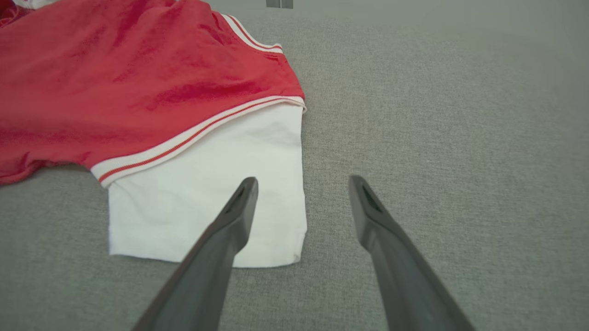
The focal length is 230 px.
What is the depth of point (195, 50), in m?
0.204
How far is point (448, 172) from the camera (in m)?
0.170
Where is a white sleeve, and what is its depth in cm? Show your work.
Pixel: (207, 193)
Opposite edges: (108, 190), (303, 184)
Size in pixels = sqrt((303 - 108)^2 + (190 - 184)^2) = 195 px
Actual size: about 13.5 cm
Depth = focal length * actual size / size in pixels = 230 * 13.5 / 195 = 15.9 cm
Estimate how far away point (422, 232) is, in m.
0.147
